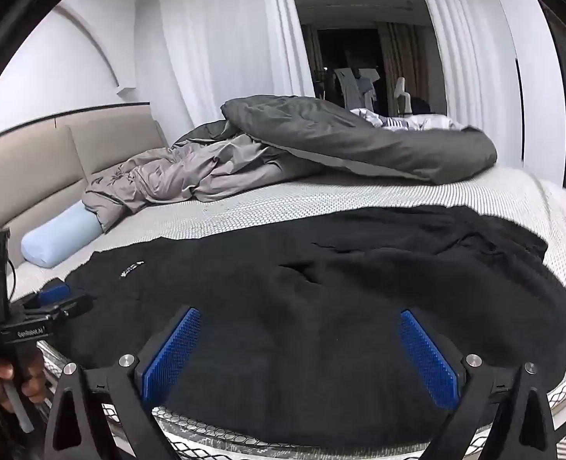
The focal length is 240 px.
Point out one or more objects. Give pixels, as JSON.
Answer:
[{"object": "pants", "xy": [328, 306]}]

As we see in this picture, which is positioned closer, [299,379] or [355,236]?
[299,379]

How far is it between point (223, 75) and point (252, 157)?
4.465 ft

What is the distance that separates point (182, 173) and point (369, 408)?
862 mm

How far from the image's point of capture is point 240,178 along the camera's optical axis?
0.766m

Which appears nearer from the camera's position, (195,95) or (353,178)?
(353,178)

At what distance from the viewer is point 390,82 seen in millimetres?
3050

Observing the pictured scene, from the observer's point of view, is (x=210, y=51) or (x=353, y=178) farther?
(x=210, y=51)

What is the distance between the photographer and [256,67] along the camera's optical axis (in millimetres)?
1529

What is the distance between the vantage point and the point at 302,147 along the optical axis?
2.229 feet

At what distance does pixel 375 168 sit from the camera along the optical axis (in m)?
0.603

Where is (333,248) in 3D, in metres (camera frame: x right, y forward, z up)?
(0.071, 0.328, -0.025)

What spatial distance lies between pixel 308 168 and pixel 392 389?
749mm

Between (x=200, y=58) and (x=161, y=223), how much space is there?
5.617ft

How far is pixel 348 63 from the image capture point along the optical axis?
2964 millimetres

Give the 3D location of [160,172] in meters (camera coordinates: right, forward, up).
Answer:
(-0.491, 0.844, 0.231)

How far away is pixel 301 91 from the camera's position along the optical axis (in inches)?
63.11

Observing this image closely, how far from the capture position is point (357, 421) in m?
0.111
